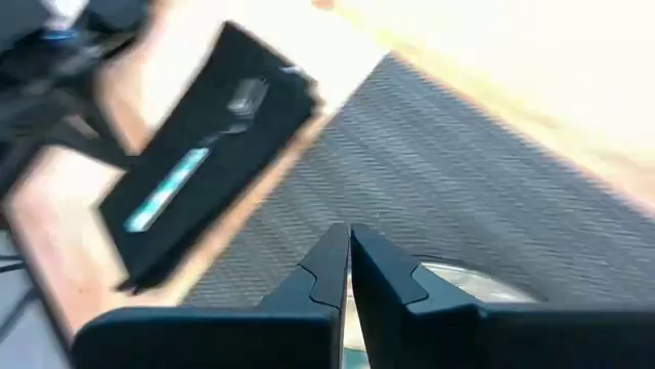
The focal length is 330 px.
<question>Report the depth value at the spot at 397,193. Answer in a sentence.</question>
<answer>The estimated depth of the spot at 397,193 from the camera is 24.0 cm.</answer>
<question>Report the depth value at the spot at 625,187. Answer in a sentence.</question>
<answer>The estimated depth of the spot at 625,187 from the camera is 19.6 cm.</answer>
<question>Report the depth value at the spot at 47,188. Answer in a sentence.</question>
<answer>The estimated depth of the spot at 47,188 from the camera is 37.8 cm.</answer>
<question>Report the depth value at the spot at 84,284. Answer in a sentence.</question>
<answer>The estimated depth of the spot at 84,284 from the camera is 32.8 cm.</answer>
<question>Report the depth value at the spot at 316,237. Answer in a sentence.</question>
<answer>The estimated depth of the spot at 316,237 from the camera is 25.4 cm.</answer>
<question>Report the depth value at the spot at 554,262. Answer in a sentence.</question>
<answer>The estimated depth of the spot at 554,262 from the camera is 20.0 cm.</answer>
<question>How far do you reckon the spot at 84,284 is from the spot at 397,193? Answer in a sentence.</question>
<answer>The distance of the spot at 84,284 from the spot at 397,193 is about 31.8 cm.</answer>
